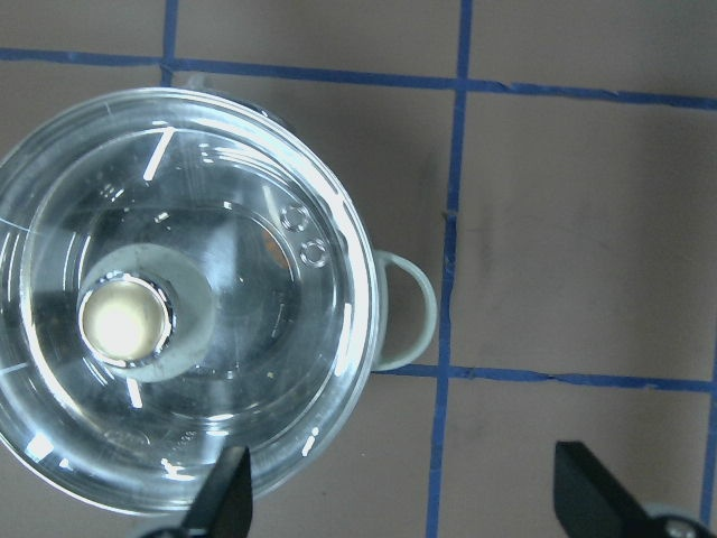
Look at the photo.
Question: What lateral offset do the fingertips have to make up to be aligned with the lid at [175, 260] (cm)? No need to be exact. Say it as you would aloud.
Answer: eleven centimetres left

Question: What's the approach-axis offset to the lid at [175, 260] from the fingertips (cm)? No need to be exact. Say it as you would aloud.
Answer: twelve centimetres

